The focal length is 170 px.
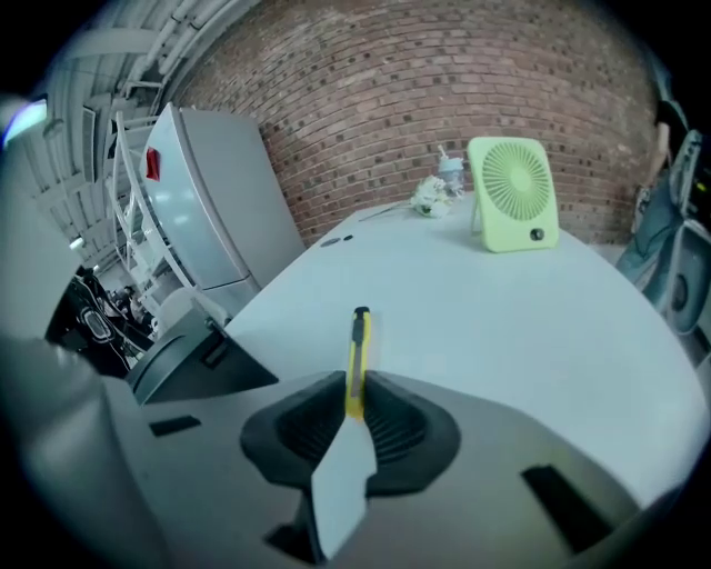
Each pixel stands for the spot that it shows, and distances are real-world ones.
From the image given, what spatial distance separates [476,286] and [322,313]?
184 mm

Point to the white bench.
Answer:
(534, 323)

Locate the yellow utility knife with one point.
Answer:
[357,353]

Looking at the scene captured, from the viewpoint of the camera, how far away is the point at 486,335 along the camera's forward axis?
11.7cm

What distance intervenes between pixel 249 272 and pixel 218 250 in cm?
16.7

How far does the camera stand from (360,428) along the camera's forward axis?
93mm

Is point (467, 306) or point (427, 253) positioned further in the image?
point (427, 253)

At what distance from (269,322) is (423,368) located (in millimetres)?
208

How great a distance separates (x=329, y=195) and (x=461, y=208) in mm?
798

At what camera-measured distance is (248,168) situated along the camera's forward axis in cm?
67.4

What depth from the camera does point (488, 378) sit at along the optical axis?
3.57 inches

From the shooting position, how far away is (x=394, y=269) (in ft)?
0.80

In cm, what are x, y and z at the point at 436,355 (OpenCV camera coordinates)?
(6.3, 5.3, 12.1)

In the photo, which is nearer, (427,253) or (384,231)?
(427,253)

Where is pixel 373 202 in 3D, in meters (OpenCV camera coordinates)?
(0.104, -0.499, 0.927)

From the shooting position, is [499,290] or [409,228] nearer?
[499,290]

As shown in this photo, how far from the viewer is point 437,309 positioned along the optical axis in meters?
0.16

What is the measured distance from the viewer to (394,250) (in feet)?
0.96

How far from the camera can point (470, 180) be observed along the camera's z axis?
71.3 cm
